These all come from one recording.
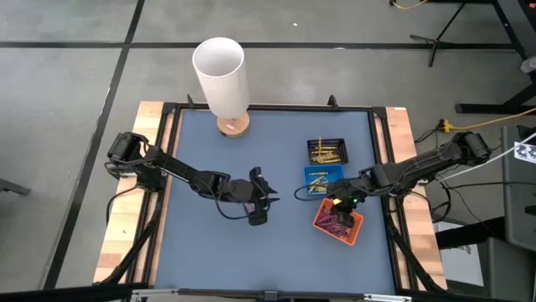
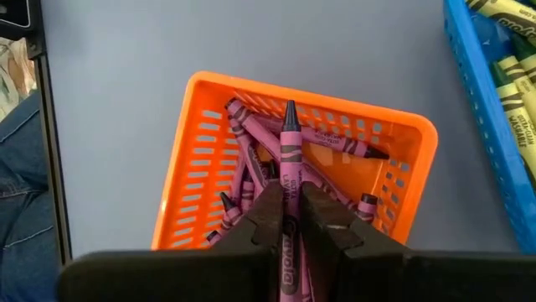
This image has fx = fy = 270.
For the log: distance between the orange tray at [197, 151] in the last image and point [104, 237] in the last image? 0.161 meters.
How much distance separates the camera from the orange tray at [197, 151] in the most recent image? 0.151 meters.
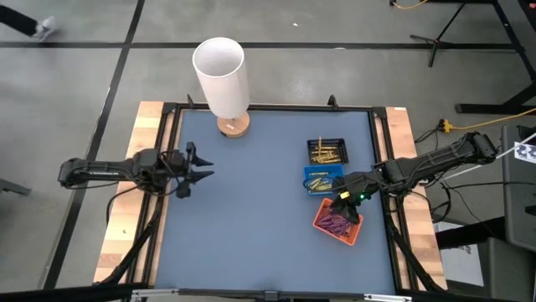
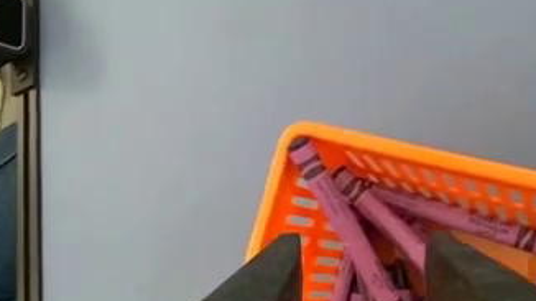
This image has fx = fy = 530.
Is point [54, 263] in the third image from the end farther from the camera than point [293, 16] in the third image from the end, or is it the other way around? Point [54, 263] in the third image from the end.
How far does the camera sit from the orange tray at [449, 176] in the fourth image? 0.161 meters.
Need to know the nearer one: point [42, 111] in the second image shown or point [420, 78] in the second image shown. Point [420, 78] in the second image shown.
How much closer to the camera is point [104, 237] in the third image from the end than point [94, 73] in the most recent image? 0.096 meters.
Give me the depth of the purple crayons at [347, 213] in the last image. 0.189 meters.
